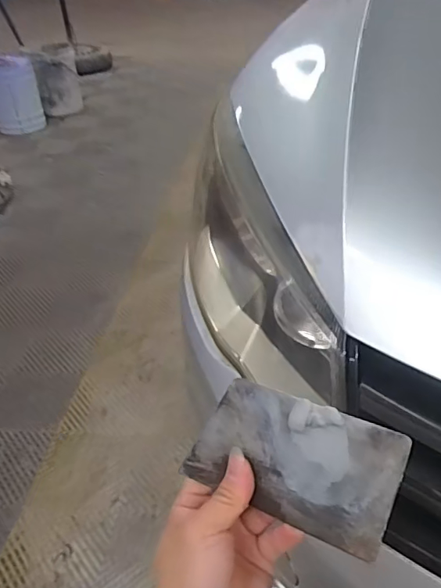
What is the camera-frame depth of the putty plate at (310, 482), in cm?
30.6
